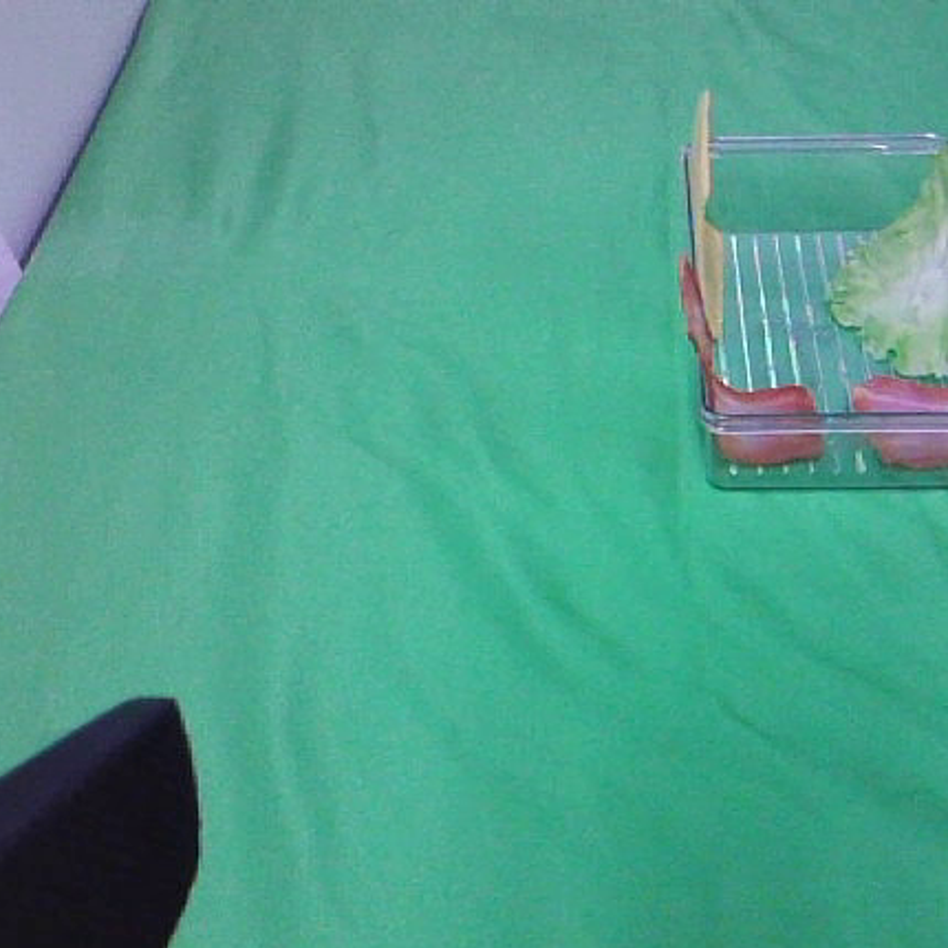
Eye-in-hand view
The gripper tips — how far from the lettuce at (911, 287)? Around 0.445 m to the lettuce at (911, 287).
